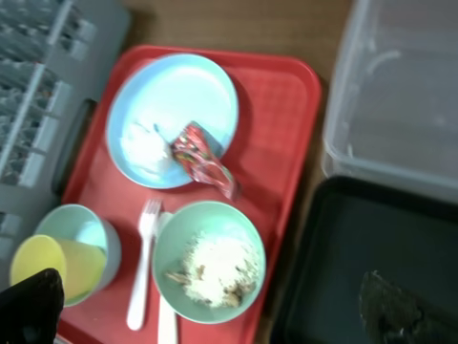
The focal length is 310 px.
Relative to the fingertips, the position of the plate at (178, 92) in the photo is higher.
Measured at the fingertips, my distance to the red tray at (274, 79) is 33.5 cm.
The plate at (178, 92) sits 42.1 cm from the camera.
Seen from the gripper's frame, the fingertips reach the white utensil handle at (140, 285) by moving 8.5 cm to the left, 20.6 cm down and 20.8 cm forward.
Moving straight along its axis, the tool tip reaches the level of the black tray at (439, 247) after 16.2 cm.
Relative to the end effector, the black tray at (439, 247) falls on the right.
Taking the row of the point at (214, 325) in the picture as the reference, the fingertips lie above it.
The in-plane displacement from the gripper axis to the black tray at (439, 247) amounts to 21.3 cm to the right and 11.2 cm down.
